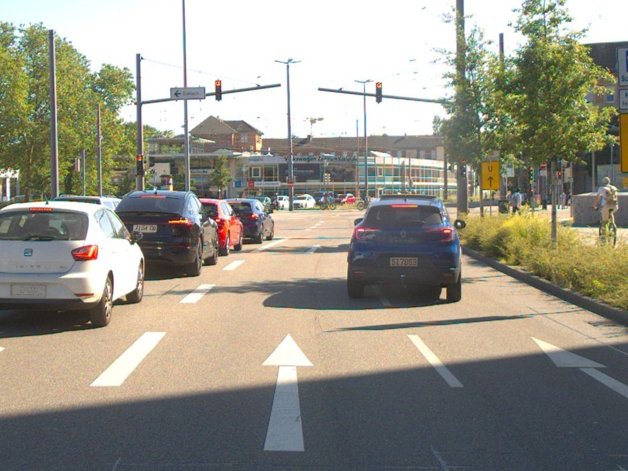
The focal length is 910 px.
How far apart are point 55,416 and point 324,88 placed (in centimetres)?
3348

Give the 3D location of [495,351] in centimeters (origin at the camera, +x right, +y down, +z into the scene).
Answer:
(187, 114, 955)

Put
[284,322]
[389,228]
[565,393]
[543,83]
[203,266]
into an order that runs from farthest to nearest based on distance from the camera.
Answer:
[543,83] > [203,266] > [389,228] > [284,322] > [565,393]

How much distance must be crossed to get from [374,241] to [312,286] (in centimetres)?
282

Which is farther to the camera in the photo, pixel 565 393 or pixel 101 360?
pixel 101 360

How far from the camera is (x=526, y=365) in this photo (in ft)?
28.7

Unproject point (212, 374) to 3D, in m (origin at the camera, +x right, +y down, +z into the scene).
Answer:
(-0.90, 1.17, 8.07)

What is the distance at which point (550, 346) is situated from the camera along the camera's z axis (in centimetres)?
993

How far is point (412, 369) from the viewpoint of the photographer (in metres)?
8.50

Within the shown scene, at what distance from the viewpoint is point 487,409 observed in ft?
22.7

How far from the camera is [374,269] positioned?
13836 mm

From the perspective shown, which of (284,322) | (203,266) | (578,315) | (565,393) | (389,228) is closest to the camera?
(565,393)

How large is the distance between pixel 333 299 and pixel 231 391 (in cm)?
691

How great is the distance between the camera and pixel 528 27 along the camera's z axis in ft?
64.3

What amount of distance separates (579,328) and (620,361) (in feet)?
8.11

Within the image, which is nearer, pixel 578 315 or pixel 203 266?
pixel 578 315

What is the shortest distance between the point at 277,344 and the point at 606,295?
6.05 meters

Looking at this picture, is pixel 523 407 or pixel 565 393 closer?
pixel 523 407

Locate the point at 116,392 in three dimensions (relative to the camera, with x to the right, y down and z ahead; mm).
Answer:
(-1582, 1201, 7296)

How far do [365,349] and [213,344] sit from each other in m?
1.64

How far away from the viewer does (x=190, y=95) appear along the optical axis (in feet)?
127

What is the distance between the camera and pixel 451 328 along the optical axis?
11.3m

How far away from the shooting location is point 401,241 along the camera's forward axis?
544 inches
